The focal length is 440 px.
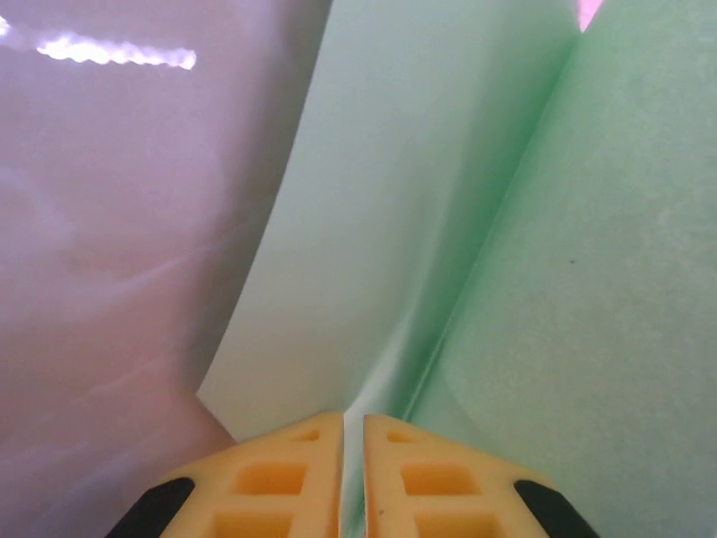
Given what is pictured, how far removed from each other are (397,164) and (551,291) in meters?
0.042

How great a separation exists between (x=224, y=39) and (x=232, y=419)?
2.33 inches

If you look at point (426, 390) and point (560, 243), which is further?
point (426, 390)

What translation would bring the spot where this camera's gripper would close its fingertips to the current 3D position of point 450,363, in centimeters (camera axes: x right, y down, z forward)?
(2.4, -1.2, 1.6)

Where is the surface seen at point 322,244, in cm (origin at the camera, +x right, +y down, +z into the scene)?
(-0.5, -0.5, 7.5)

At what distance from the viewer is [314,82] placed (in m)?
0.061

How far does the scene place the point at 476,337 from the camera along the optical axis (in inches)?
4.09

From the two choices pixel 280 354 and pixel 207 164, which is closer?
pixel 207 164

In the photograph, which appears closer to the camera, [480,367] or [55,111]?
[55,111]

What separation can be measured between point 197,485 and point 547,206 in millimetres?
82

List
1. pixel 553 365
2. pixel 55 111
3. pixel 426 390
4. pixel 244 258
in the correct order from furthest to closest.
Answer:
pixel 426 390 → pixel 553 365 → pixel 244 258 → pixel 55 111

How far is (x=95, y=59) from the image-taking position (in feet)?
0.135

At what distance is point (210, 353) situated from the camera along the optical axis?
69 mm

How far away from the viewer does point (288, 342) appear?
0.078 meters

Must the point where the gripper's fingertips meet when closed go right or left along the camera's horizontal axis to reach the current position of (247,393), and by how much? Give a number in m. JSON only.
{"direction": "left", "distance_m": 0.019}

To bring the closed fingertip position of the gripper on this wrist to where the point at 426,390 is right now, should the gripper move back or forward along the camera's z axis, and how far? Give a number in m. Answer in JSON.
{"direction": "forward", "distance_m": 0.021}

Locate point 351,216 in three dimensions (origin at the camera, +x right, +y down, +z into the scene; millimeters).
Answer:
(0, -10, 77)

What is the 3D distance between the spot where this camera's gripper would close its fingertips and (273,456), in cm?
2.7

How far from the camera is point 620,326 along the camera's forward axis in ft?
0.256

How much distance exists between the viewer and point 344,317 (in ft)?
0.281

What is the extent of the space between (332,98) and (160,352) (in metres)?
0.044

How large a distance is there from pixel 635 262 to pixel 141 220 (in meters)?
0.080

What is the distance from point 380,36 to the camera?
0.065 m

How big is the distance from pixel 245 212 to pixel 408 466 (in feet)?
0.152

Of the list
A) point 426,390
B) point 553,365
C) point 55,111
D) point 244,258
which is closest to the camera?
point 55,111

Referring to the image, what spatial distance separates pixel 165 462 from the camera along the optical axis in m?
0.072

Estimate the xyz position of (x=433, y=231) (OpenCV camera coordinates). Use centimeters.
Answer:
(1.7, -0.9, 9.4)
